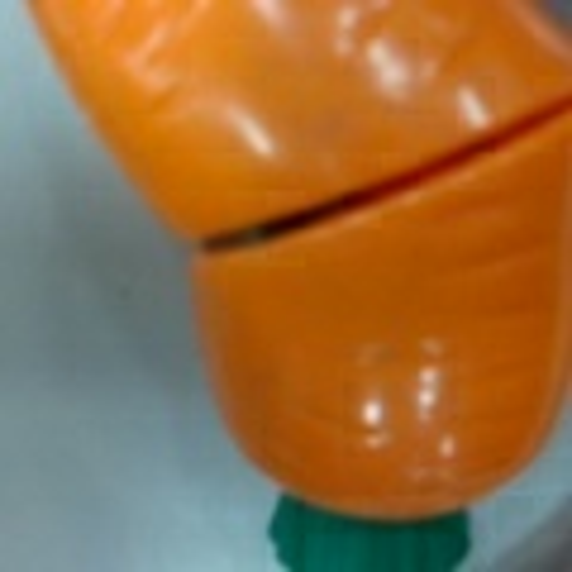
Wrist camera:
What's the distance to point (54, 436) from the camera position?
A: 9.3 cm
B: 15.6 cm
A

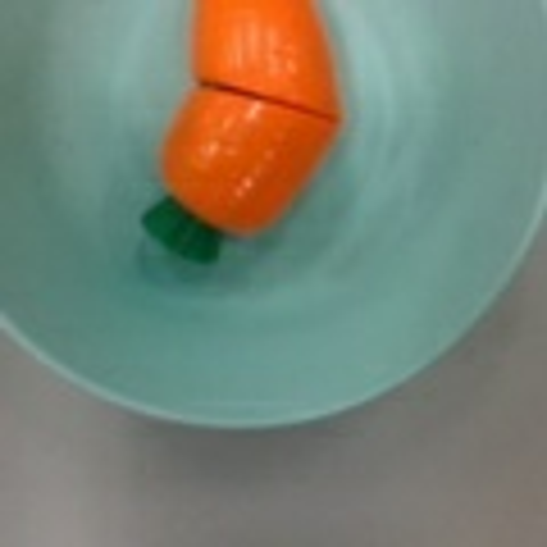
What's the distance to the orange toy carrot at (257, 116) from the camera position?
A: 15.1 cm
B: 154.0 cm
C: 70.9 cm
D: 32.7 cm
A

